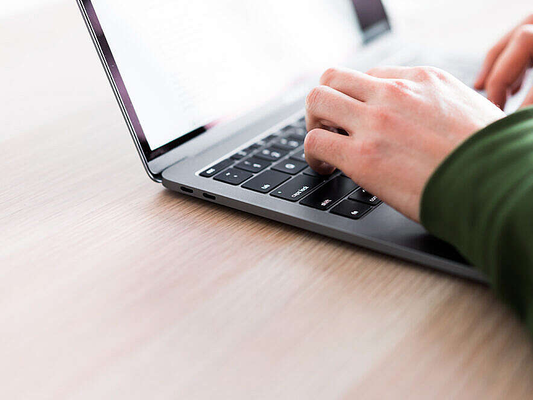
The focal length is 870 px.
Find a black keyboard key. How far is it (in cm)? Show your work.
Position in the image: (330, 193)
Edge pixels: (303, 204), (352, 181)
Size in pixels = √((352 − 303)² + (204 − 181)²) = 54 px
Real size ≈ 3.1 cm
Distance = focal length × real size / size in pixels = 870 × 3.1 / 54 = 49.9 cm
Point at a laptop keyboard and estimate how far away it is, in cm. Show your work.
Position in the image: (292, 175)
Edge pixels: (204, 169), (377, 204)
Size in pixels = √((377 − 204)² + (204 − 169)²) = 177 px
Real size ≈ 10.5 cm
Distance = focal length × real size / size in pixels = 870 × 10.5 / 177 = 51.6 cm
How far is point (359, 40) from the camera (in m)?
0.76
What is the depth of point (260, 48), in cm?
64.6
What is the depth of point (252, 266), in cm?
46.2
